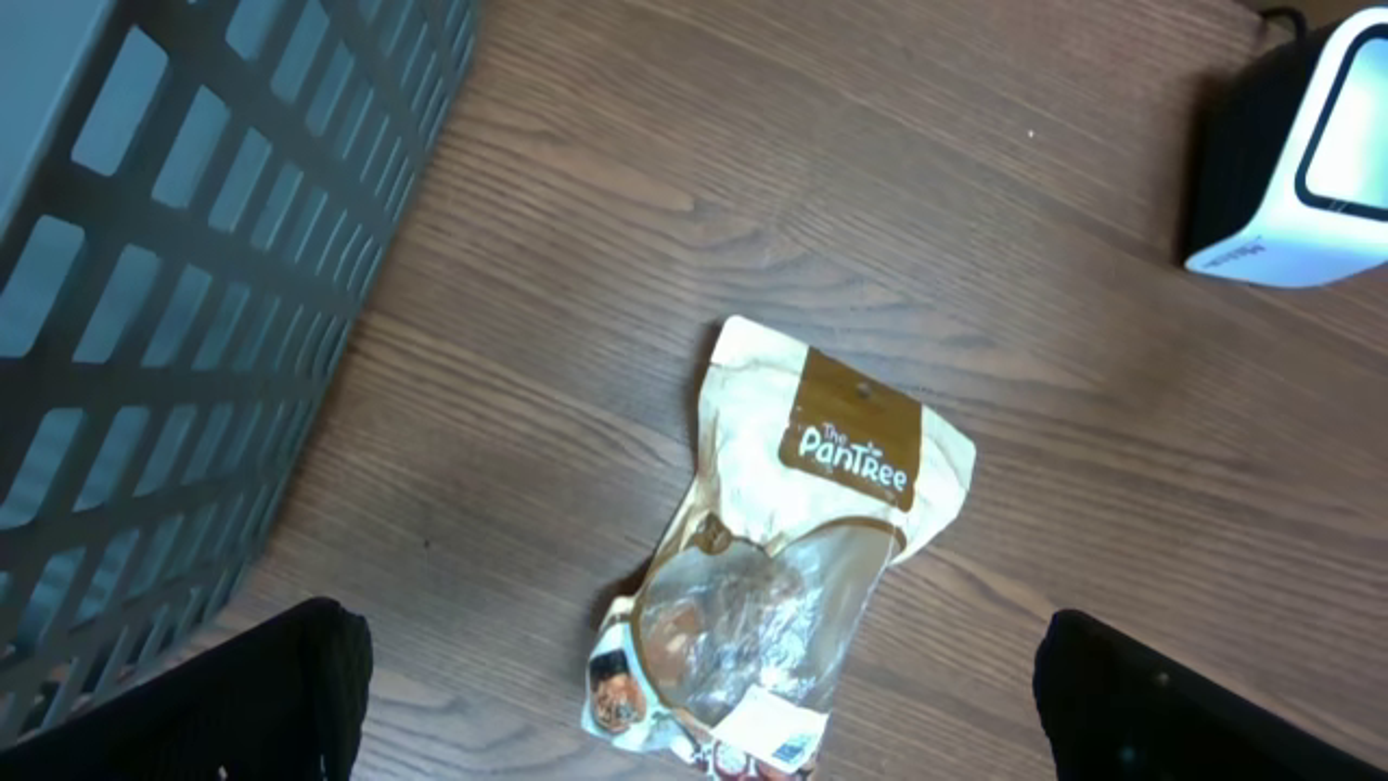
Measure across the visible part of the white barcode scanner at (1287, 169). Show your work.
Physical size ≈ 13.2 cm
Opposite edges: (1287, 44), (1287, 287)
Size in the image = 287 − 44 = 243 px
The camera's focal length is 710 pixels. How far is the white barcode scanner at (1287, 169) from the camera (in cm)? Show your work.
Distance from the camera = focal length × physical size / size in the image = 710 × 13.2 / 243 = 38.6 cm
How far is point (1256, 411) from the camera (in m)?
0.419
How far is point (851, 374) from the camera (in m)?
0.360
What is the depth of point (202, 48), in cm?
14.5
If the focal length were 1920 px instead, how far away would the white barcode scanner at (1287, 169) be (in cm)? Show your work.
Distance from the camera = focal length × physical size / size in the image = 1920 × 13.2 / 243 = 104.3 cm
